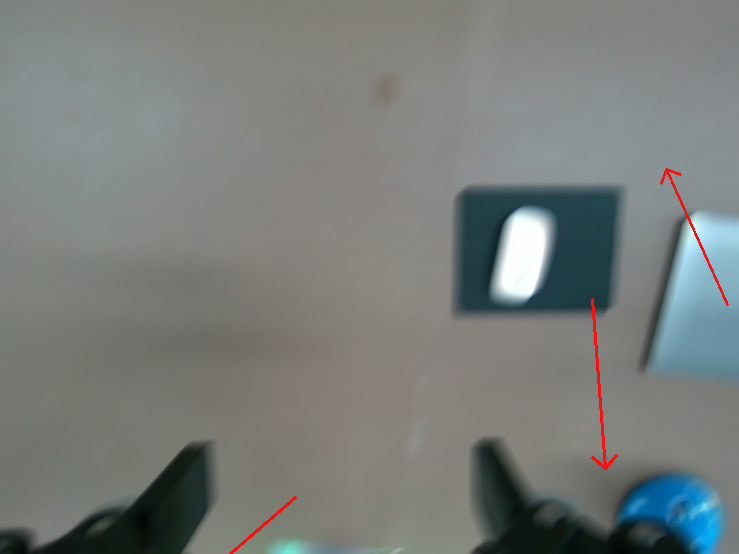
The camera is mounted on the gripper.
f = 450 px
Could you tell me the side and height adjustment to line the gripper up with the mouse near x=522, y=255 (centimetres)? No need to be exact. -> Right by 20 cm / up by 6 cm.
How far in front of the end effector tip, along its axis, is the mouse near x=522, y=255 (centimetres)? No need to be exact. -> 40 cm.
